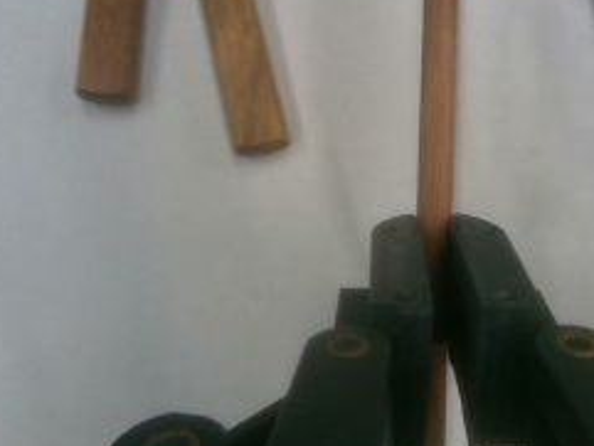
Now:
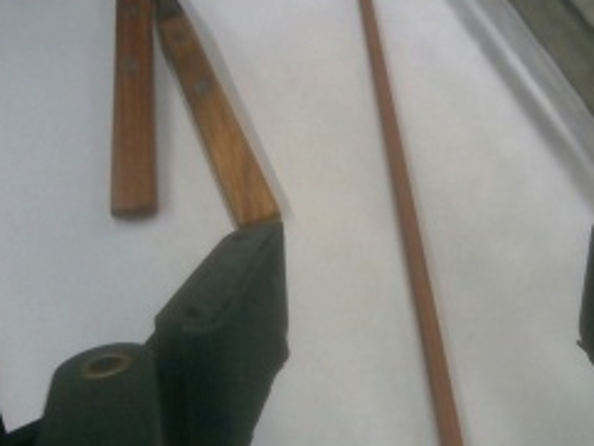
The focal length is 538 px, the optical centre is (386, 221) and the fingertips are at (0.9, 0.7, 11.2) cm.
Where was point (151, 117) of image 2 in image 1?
out of view
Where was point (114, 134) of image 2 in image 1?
out of view
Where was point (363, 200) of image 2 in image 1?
[392, 144]
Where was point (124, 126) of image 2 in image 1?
out of view
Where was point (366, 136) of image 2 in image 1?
[412, 61]
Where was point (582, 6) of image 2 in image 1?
out of view
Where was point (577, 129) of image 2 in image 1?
out of view
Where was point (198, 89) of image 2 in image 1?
out of view
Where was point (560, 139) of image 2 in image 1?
out of view
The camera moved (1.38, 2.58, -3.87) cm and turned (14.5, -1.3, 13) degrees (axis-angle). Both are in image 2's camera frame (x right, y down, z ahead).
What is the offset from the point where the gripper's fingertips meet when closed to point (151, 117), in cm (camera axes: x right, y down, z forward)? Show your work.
Same point in image 1: out of view, so can't triangulate
Depth ≈ 20.9 cm
Right of the camera = (x - centre x) × depth / focal length = (151 - 386) × 20.9 / 538 = -9.1 cm
Down from the camera = (y - centre y) × depth / focal length = (117 - 221) × 20.9 / 538 = -4.0 cm
From the fingertips = (right, down, depth) - fingertips = (-9.1, -4.0, 20.9) - (0.9, 0.7, 11.2) = (-10.0, -4.7, 9.7) cm
Between the fingers? no
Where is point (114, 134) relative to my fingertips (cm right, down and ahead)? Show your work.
Same point in image 1: out of view, so can't triangulate
Depth ≈ 20.4 cm
Right of the camera = (x - centre x) × depth / focal length = (114 - 386) × 20.4 / 538 = -10.3 cm
Down from the camera = (y - centre y) × depth / focal length = (134 - 221) × 20.4 / 538 = -3.3 cm
From the fingertips = (right, down, depth) - fingertips = (-10.3, -3.3, 20.4) - (0.9, 0.7, 11.2) = (-11.2, -4.0, 9.2) cm
Between the fingers? no
